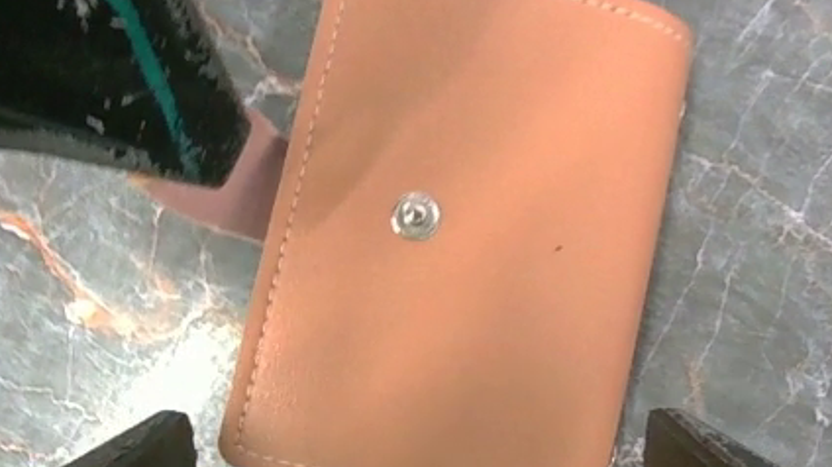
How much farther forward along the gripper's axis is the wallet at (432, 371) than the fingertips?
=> around 1.2 centimeters
